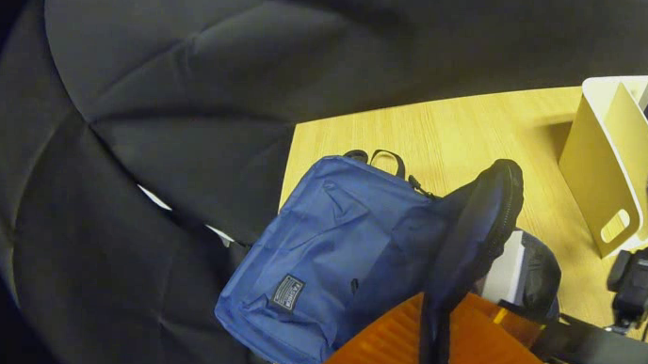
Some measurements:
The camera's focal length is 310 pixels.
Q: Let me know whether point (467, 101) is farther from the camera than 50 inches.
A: No
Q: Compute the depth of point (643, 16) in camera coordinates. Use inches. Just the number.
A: 9.2
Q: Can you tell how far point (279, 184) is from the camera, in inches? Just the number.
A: 31.4
